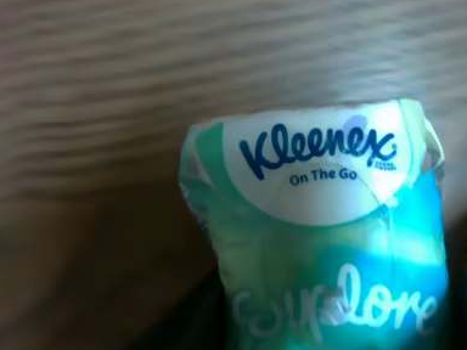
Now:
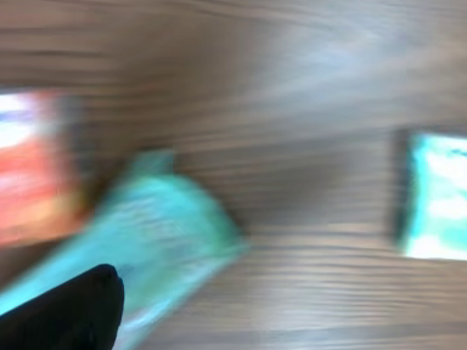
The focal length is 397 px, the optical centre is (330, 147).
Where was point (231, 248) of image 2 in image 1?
out of view
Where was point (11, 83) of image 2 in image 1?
out of view
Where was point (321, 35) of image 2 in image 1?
hidden
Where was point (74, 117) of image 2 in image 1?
out of view
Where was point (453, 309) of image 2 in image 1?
out of view
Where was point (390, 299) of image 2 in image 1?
out of view
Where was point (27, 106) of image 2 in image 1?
out of view
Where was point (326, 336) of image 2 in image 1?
out of view
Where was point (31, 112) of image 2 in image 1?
out of view
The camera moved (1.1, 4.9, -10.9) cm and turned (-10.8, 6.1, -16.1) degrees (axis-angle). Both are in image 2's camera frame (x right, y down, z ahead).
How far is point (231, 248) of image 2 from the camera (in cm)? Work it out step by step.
Same point in image 1: out of view, so can't triangulate
Estimated depth ≈ 23.1 cm
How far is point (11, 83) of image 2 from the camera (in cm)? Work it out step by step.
Same point in image 1: out of view, so can't triangulate
Estimated depth ≈ 19.3 cm
